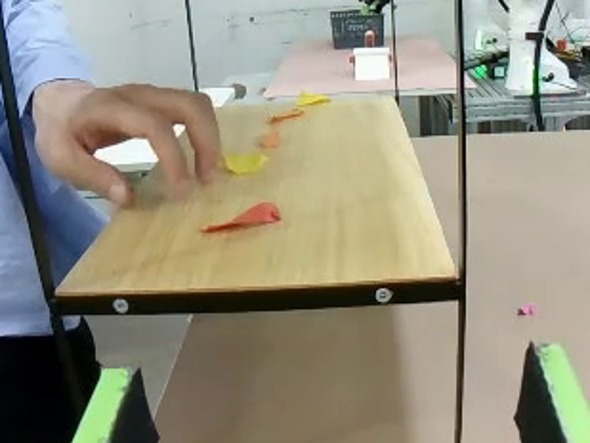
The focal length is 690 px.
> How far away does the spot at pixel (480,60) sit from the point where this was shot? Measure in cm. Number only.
239.5
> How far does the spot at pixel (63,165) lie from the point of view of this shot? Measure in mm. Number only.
445
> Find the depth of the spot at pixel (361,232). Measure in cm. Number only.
37.7
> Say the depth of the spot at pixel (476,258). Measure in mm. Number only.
694
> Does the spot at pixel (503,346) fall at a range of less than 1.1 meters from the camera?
yes
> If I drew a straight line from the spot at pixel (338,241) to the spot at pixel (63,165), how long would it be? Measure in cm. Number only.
20.1
